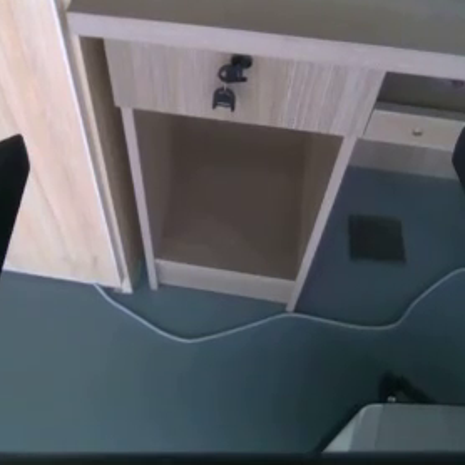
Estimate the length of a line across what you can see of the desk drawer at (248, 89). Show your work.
Real size ≈ 29.4 cm
Edges: (111, 74), (370, 103)
Apparent size = √((370 - 111)² + (103 - 74)²) = 261 px
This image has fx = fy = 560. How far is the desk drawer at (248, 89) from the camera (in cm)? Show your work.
Distance from the camera = focal length · real size / apparent size = 560 · 29.4 / 261 = 63.1 cm
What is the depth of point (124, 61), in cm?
61.7
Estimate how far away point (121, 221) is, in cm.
89.3
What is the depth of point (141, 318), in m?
1.103
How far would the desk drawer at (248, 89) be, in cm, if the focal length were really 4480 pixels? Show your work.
Distance from the camera = focal length · real size / apparent size = 4480 · 29.4 / 261 = 504.6 cm
